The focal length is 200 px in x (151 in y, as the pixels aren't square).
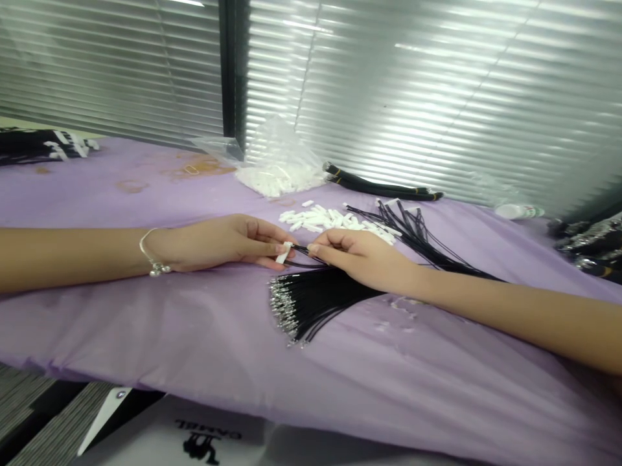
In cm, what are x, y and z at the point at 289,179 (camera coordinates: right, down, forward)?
(-4.8, -15.5, 44.5)

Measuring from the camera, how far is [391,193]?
553 mm

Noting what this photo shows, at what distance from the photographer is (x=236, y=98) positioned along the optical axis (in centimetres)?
48.4

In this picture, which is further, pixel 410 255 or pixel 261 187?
pixel 261 187

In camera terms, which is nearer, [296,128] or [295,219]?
[295,219]

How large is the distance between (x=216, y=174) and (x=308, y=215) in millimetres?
270

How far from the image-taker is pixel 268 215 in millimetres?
320

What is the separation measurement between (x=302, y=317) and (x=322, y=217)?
212 mm

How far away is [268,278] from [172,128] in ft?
2.257

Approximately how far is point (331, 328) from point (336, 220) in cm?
21.9

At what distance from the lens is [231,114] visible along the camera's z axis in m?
0.505

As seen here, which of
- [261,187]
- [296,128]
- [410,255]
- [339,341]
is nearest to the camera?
[339,341]

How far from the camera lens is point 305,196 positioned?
427 mm

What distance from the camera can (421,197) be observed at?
56.6 centimetres

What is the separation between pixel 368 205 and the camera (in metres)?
0.453

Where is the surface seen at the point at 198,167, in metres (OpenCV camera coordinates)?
(-0.264, -0.204, 0.463)

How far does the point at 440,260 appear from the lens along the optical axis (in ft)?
0.978

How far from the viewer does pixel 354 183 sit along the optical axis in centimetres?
53.3

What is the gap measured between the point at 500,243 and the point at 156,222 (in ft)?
1.847

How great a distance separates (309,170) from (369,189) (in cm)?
17.0

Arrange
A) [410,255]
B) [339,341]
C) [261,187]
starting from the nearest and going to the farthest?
[339,341]
[410,255]
[261,187]

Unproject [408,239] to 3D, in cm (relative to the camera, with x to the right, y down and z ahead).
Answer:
(15.5, 1.3, 33.6)

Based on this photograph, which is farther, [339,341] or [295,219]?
[295,219]
